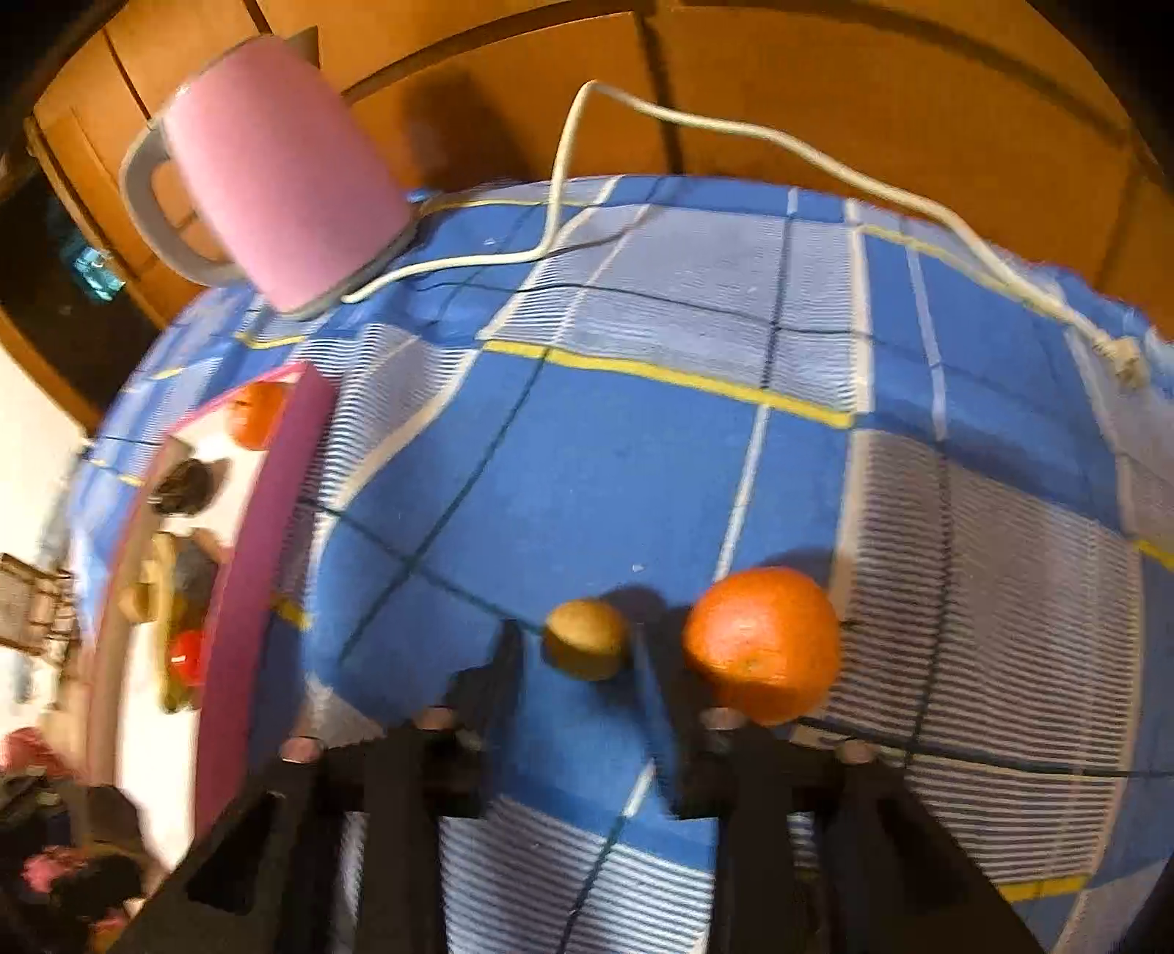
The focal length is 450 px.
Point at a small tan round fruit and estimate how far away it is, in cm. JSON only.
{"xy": [585, 637], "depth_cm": 11.3}
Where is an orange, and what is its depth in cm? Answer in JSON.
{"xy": [764, 630], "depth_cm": 9.2}
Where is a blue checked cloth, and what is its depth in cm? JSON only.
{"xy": [731, 376], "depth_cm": 16.6}
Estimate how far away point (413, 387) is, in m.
0.195
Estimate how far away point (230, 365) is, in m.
0.288
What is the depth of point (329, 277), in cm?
25.8
